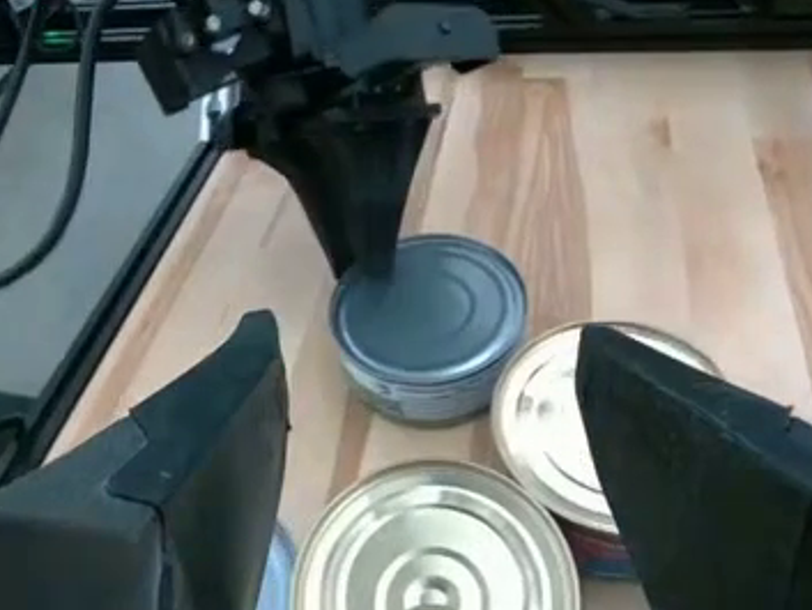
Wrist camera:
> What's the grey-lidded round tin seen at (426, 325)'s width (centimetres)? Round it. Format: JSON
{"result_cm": 8}
